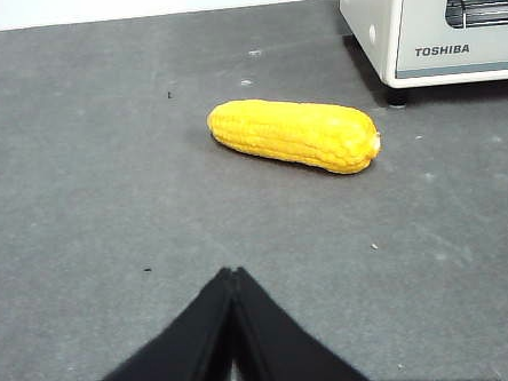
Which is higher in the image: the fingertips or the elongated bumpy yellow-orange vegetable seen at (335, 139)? the elongated bumpy yellow-orange vegetable seen at (335, 139)
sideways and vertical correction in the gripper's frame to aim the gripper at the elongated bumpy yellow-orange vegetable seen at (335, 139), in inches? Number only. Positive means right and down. (2.7, 0.9)
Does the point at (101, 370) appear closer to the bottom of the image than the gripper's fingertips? yes
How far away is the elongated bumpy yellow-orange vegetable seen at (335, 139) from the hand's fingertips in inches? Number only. 9.3
